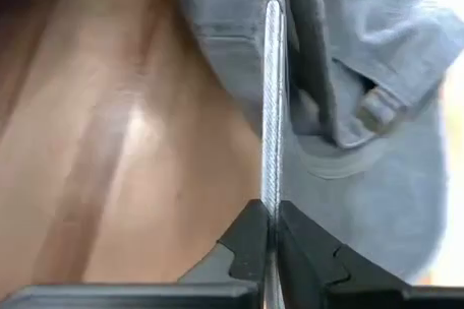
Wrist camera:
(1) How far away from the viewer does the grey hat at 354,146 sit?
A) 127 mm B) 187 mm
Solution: B
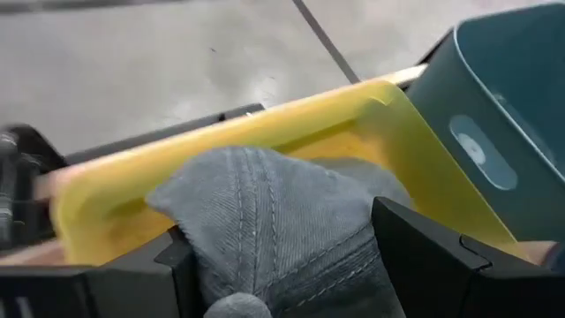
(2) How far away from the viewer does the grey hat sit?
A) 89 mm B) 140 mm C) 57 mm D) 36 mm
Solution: A
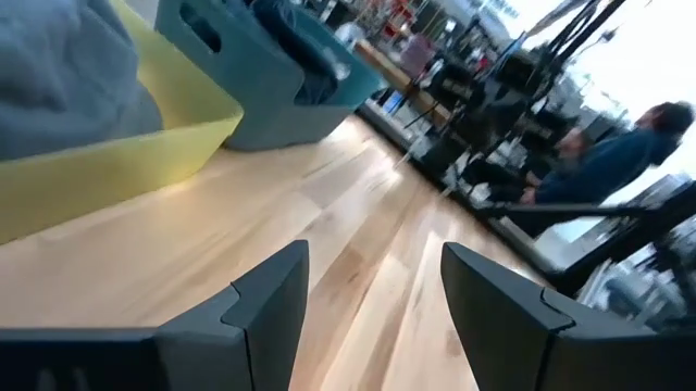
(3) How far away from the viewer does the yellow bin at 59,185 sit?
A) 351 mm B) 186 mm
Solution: B
